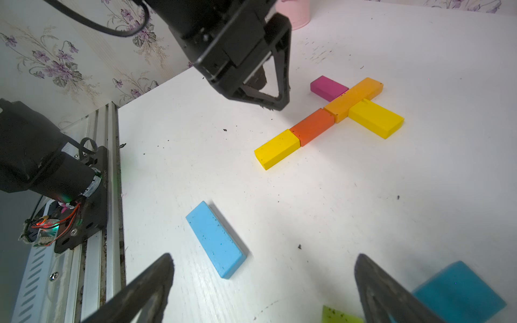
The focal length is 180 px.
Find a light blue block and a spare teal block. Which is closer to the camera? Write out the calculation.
Light blue block: at (216, 239), depth ≈ 20.0 cm
Spare teal block: at (459, 291), depth ≈ 13.4 cm
Compare the depths: 13.4 < 20.0
Closer: spare teal block
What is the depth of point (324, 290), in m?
0.16
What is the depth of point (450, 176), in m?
0.19
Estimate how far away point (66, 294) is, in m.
0.22
